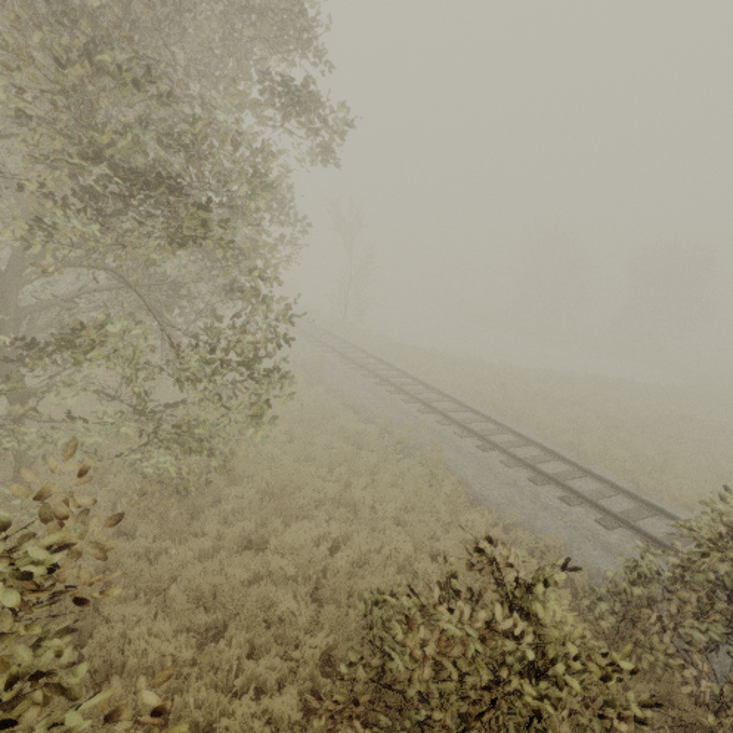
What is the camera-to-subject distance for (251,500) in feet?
34.1

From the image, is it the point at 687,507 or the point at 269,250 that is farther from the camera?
the point at 687,507

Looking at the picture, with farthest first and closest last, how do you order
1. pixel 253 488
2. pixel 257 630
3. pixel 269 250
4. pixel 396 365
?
pixel 396 365, pixel 253 488, pixel 269 250, pixel 257 630

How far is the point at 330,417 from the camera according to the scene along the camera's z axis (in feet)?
50.7

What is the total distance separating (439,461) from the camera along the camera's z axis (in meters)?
12.3

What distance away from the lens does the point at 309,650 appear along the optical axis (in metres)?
6.46

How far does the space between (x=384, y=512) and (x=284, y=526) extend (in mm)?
2419

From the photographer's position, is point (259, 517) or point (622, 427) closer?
point (259, 517)

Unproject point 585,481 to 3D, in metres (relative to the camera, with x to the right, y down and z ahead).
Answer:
(5.92, 3.05, 12.46)

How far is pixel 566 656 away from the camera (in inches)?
157

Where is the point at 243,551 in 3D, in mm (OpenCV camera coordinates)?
(-2177, 3311, 9064)

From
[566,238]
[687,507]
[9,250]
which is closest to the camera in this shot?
[687,507]

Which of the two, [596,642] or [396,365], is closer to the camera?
[596,642]

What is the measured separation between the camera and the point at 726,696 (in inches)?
226

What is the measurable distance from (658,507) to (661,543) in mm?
1772

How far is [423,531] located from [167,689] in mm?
4884

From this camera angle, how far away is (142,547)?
820 centimetres
